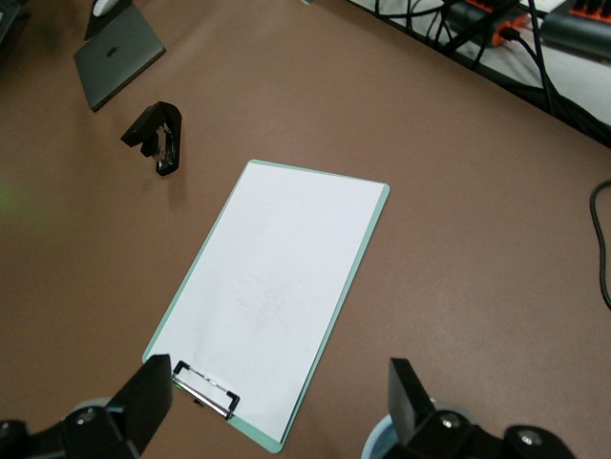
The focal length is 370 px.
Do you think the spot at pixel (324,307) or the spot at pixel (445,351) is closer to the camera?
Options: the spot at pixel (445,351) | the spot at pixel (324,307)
the spot at pixel (445,351)
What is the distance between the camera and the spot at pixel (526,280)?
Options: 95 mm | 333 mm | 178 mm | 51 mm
333 mm
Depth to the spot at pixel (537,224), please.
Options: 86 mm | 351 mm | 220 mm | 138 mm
351 mm
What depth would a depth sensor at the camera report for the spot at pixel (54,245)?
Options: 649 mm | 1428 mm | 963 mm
649 mm
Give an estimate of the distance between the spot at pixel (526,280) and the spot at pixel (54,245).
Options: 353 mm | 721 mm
721 mm
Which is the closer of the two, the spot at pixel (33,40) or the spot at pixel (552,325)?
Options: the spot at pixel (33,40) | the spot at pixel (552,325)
the spot at pixel (552,325)
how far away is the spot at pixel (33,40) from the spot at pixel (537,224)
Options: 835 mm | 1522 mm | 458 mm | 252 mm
1522 mm
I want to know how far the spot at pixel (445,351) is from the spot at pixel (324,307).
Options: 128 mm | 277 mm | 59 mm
128 mm
